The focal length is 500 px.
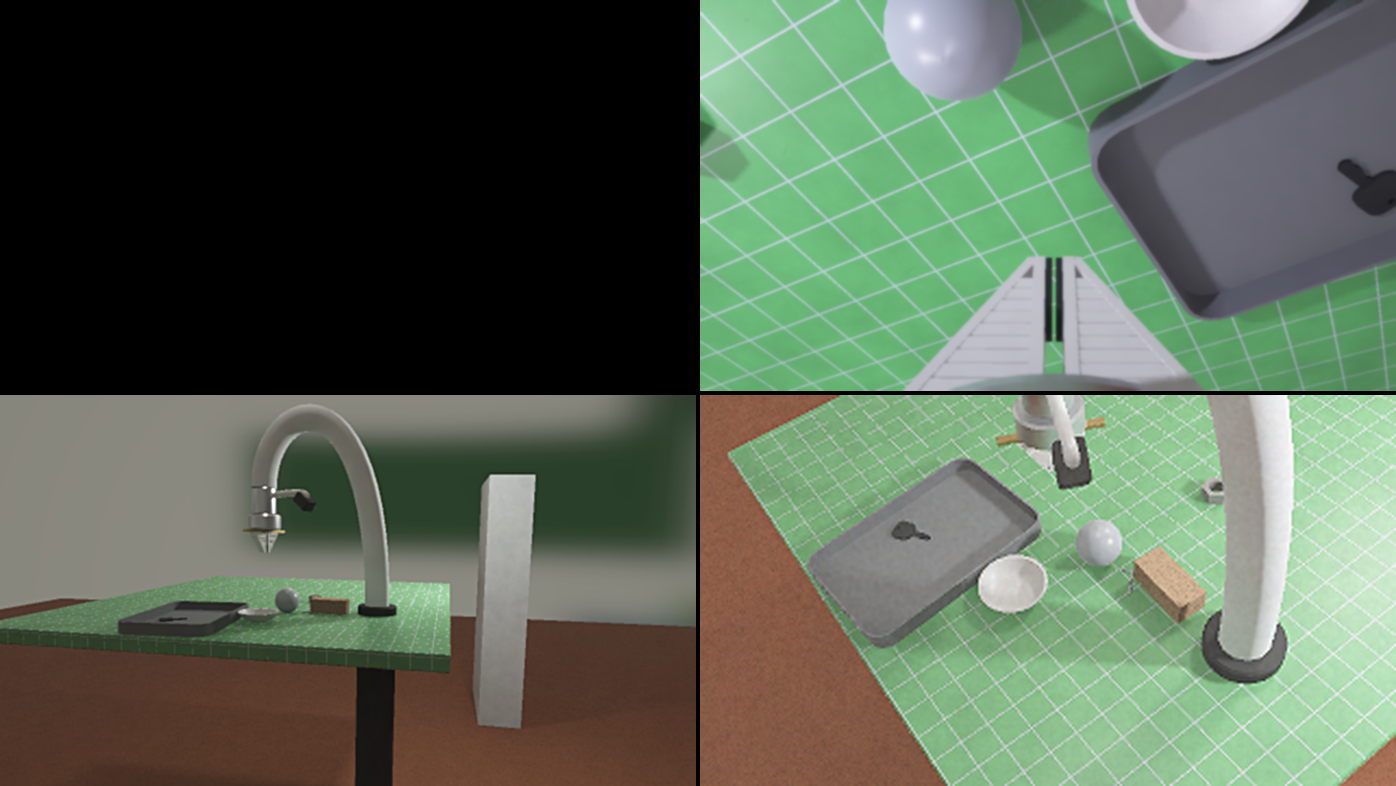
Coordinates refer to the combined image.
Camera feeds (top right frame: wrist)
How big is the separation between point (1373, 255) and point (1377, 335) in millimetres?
124

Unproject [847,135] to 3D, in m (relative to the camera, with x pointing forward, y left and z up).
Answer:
(0.271, 0.110, 0.033)

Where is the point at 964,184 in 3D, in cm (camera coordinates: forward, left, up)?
(29.3, 5.0, 0.7)

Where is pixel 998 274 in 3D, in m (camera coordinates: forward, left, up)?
(0.341, 0.034, -0.054)

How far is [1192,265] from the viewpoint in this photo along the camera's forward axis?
33.5cm

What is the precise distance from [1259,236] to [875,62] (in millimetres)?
251

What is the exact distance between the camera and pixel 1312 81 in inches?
9.97

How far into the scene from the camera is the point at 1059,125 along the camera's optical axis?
270 mm

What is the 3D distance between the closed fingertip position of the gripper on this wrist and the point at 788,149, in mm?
204

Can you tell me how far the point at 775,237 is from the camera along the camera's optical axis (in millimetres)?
316

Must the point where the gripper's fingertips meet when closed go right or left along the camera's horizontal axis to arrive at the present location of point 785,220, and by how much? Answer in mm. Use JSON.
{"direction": "left", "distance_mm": 165}

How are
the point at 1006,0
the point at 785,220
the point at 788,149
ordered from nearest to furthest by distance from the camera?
the point at 1006,0, the point at 788,149, the point at 785,220

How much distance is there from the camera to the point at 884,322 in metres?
0.37

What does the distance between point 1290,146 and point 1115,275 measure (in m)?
0.14

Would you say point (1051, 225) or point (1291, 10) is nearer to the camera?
point (1291, 10)

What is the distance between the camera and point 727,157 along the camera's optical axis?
27.8 centimetres

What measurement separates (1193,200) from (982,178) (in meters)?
0.13

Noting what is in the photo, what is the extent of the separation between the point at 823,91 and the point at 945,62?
10.3 centimetres

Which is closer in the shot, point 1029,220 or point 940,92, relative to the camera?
point 940,92

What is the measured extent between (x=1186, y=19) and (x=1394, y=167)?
0.534ft

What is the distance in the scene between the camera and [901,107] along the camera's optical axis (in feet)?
0.86

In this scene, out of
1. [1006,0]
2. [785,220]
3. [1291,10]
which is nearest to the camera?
[1006,0]

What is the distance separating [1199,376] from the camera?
16.72 inches

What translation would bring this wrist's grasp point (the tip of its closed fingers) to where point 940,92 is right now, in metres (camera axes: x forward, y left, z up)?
(0.058, 0.046, 0.065)

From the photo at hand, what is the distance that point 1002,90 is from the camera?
256 millimetres
